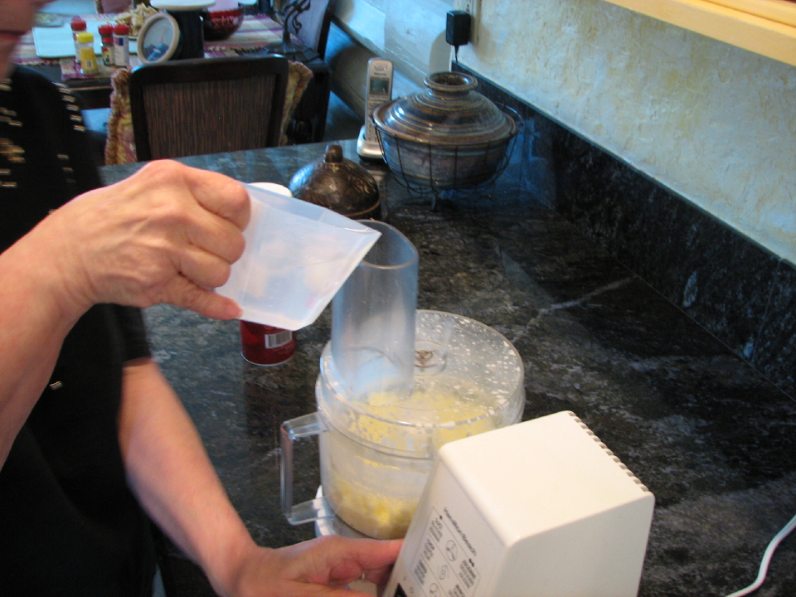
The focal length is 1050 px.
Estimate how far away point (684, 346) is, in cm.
136.6
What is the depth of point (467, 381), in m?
1.00
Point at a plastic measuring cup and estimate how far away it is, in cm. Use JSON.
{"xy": [293, 259], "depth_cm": 88.7}
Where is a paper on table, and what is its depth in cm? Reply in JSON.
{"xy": [65, 41], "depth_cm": 313.3}
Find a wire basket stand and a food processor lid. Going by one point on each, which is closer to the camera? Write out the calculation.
Wire basket stand: at (457, 167), depth ≈ 162.3 cm
Food processor lid: at (440, 383), depth ≈ 100.4 cm
Depths: 100.4 < 162.3
Answer: food processor lid
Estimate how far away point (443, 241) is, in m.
1.63
